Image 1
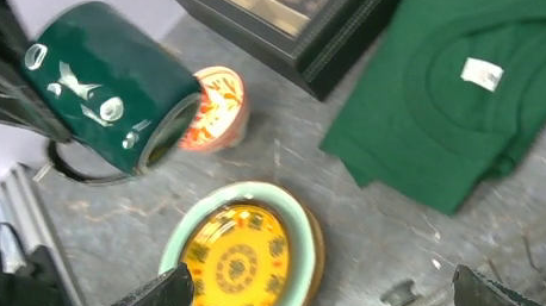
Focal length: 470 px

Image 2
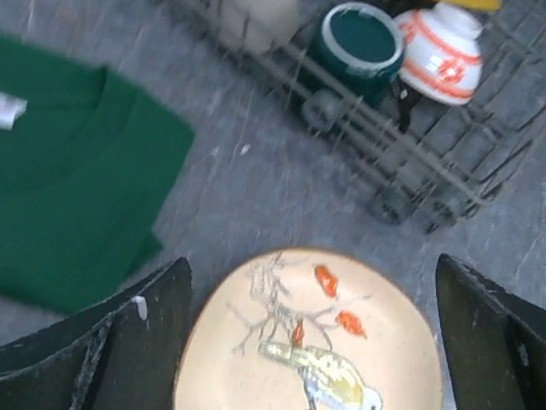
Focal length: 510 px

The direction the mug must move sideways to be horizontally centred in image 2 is left.
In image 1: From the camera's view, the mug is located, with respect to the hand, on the left.
